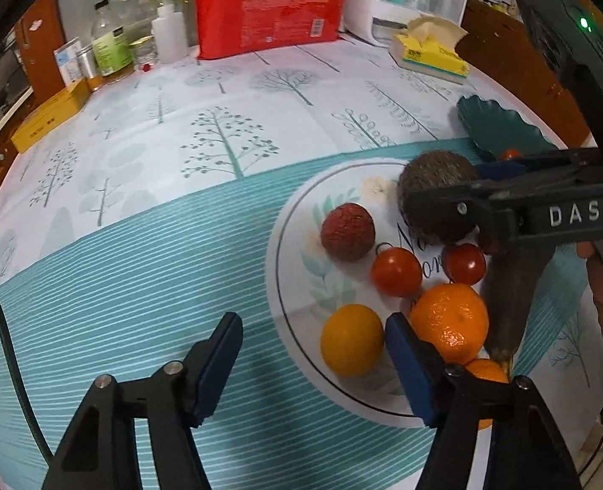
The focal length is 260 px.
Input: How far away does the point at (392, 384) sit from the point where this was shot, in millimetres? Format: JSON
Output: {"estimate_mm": 121}
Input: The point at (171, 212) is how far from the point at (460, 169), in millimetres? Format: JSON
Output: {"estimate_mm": 197}
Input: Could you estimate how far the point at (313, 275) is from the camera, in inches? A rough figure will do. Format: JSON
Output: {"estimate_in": 6}
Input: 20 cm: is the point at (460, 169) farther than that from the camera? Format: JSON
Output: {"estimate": false}
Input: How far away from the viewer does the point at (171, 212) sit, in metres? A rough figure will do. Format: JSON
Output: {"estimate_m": 0.17}
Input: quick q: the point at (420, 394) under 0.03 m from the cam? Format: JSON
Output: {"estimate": false}
